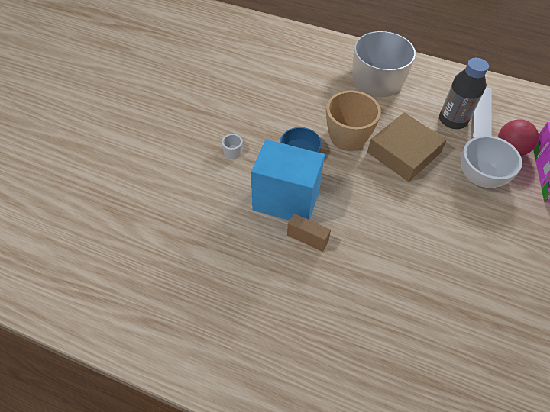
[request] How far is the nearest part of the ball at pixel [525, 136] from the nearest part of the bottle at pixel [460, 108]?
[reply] 0.049 m
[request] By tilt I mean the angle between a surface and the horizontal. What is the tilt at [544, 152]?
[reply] 90 deg
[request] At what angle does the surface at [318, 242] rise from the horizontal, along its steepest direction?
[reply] 89 deg
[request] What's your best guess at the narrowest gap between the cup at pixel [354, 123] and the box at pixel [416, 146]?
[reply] 0.005 m
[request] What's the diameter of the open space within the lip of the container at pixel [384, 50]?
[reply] 0.097 m
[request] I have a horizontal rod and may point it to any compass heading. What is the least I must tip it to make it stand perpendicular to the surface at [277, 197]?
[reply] 0 deg
